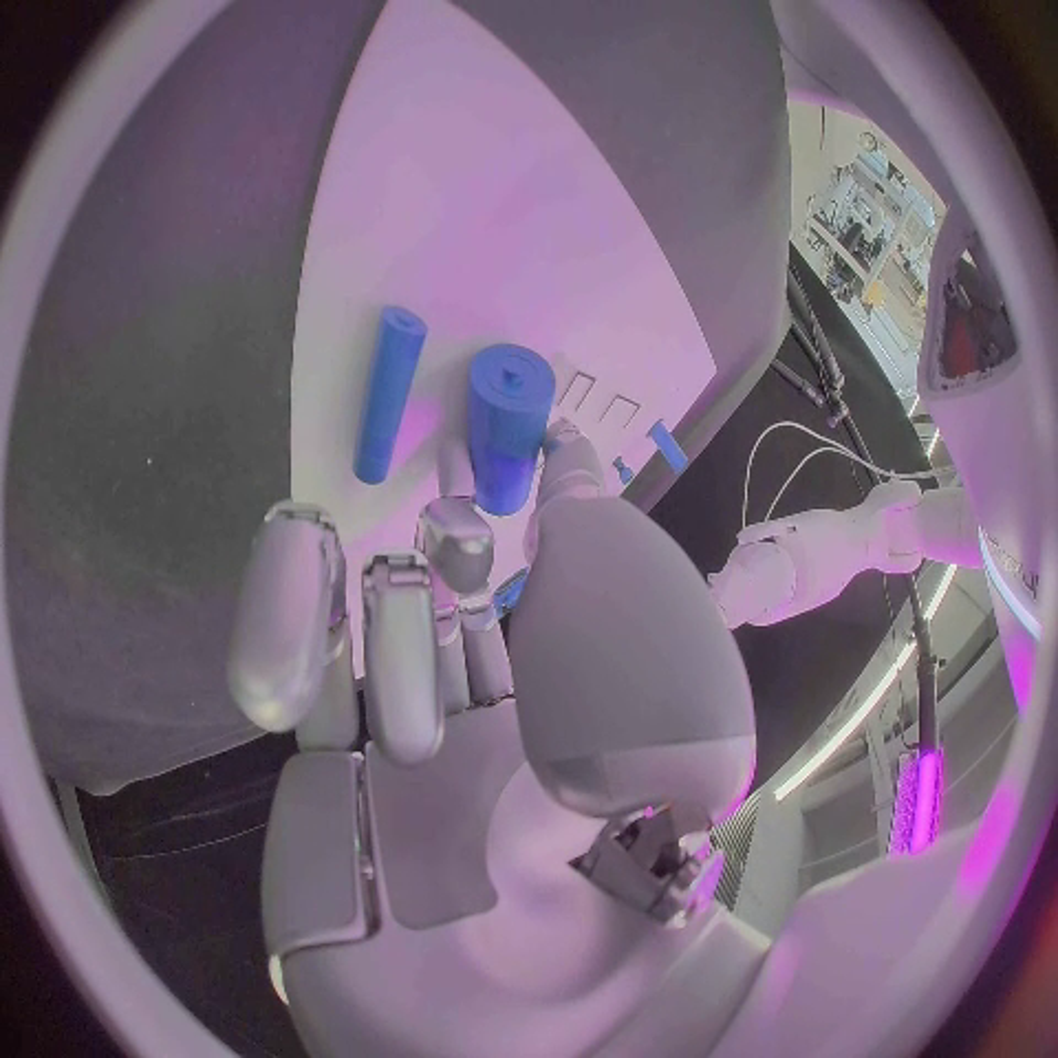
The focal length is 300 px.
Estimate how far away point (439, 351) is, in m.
0.093
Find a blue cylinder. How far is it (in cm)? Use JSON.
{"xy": [402, 336], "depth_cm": 6.8}
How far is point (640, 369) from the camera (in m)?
0.179
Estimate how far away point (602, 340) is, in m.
0.138
